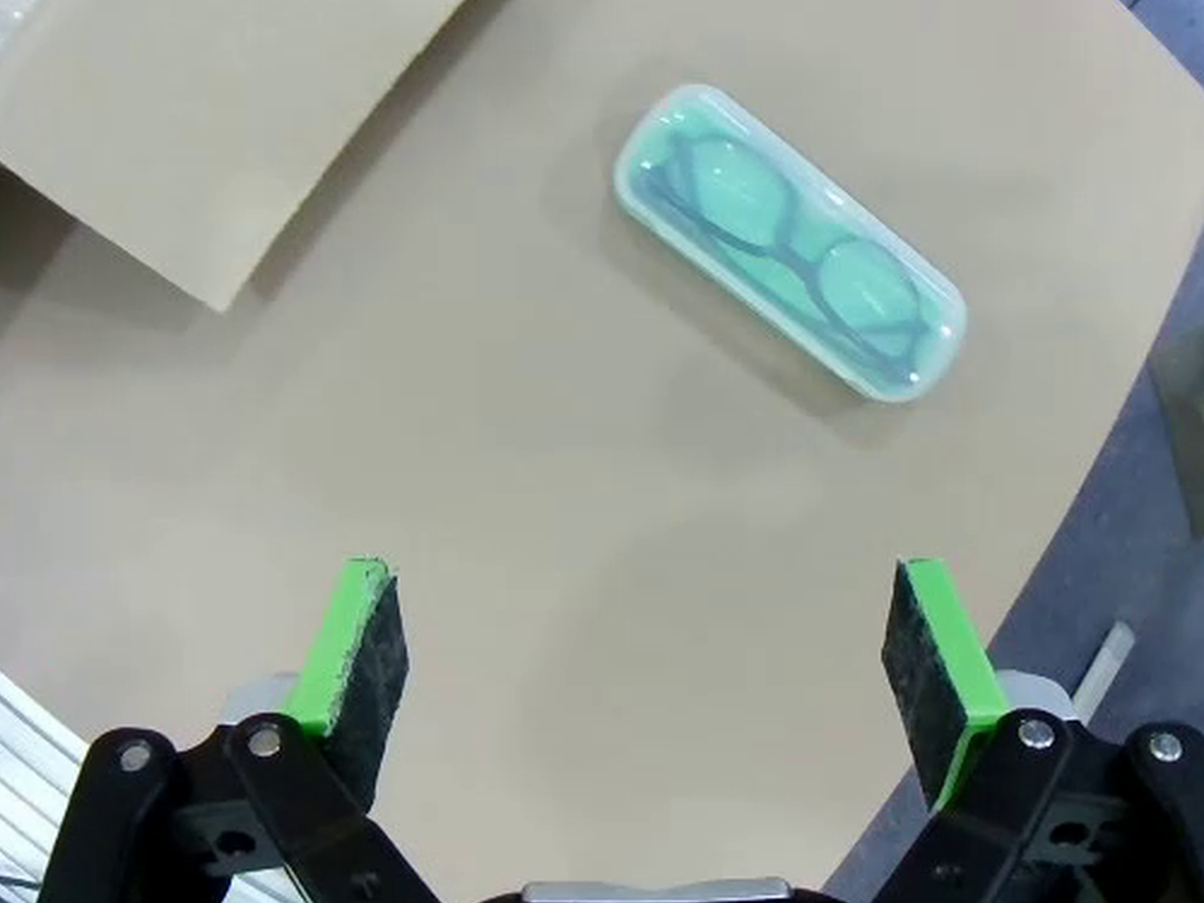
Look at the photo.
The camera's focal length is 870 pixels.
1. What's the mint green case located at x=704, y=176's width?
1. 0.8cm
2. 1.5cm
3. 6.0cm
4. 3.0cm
3
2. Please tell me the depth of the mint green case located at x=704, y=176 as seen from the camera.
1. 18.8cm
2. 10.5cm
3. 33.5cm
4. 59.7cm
3
